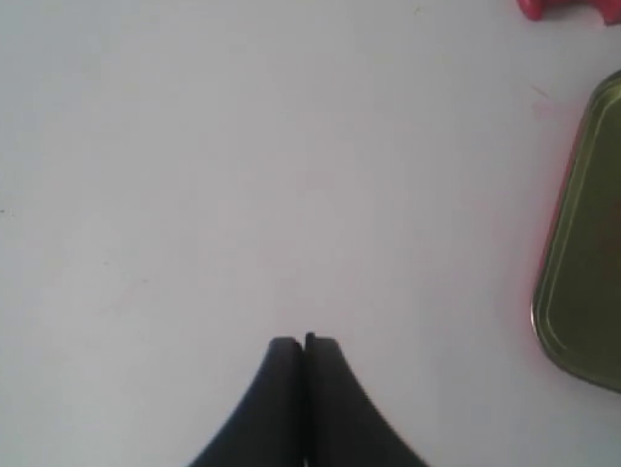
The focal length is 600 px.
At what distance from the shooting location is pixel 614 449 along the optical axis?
25.4 cm

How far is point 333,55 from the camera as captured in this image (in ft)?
0.91

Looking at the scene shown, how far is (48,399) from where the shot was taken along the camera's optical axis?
0.25 m

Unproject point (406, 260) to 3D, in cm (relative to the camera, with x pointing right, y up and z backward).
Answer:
(4.2, -1.2, -26.3)

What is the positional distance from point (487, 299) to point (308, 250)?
0.261 feet

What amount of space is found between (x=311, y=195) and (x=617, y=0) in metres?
0.16

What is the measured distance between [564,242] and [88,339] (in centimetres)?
20.7

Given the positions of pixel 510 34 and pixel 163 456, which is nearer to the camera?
pixel 163 456

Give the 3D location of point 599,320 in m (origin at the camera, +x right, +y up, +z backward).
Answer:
(0.121, -0.036, -0.259)

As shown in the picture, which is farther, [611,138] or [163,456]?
[611,138]

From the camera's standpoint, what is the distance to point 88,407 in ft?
0.82

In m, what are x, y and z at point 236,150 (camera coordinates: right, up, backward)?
(-0.033, 0.037, -0.267)

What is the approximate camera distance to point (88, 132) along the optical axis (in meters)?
0.27

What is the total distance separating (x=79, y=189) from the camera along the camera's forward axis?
26.2 centimetres

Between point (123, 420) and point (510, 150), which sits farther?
point (510, 150)

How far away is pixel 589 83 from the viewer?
27.6cm

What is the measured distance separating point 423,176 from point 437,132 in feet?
0.07

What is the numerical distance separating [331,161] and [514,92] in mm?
89

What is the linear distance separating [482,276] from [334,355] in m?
0.17

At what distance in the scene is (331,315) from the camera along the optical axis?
0.847ft

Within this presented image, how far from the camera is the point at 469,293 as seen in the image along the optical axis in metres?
0.26
